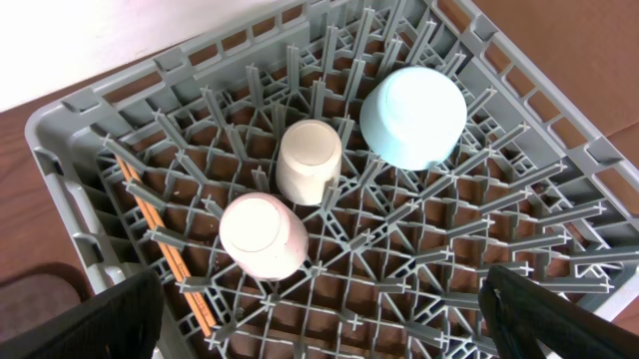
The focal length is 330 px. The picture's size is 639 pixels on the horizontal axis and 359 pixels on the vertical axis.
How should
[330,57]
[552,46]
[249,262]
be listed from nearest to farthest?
[249,262] < [330,57] < [552,46]

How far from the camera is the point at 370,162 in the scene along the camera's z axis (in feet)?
1.170

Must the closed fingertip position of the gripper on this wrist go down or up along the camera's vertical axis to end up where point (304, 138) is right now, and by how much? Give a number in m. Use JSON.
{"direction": "up", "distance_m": 0.072}

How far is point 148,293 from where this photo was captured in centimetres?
8.8

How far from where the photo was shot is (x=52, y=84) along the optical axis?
1.340 feet

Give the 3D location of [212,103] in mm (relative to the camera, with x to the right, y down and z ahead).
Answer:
(-114, -81, 352)

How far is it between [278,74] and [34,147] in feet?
0.910

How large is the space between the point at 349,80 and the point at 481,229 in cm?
23.7

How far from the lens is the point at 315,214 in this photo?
0.374 m

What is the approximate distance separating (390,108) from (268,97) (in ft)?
0.549

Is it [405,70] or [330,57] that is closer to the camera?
[405,70]

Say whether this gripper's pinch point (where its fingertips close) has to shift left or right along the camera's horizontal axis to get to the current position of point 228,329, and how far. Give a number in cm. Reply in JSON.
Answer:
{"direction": "left", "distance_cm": 9.0}

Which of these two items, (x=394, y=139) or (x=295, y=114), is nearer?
(x=394, y=139)

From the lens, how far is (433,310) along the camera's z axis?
1.175 ft

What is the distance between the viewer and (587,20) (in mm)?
442

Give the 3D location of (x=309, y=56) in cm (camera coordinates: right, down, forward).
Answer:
(-1.0, -16.5, 43.9)

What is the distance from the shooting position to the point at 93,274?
263 mm

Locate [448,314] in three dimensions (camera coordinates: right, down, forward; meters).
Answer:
(0.148, 0.153, 0.360)

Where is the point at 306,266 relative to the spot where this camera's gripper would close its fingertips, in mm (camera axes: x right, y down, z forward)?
(-12, 64, 265)

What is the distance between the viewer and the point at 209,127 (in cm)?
40.8

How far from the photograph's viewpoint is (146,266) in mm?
349

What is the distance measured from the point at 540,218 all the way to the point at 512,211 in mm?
34

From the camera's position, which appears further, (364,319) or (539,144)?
(539,144)

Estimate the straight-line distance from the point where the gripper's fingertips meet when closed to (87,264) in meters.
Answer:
0.258

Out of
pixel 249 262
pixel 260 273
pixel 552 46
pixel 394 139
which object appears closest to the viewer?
pixel 249 262

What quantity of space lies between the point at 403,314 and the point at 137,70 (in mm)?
382

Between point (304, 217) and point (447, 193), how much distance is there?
0.178 m
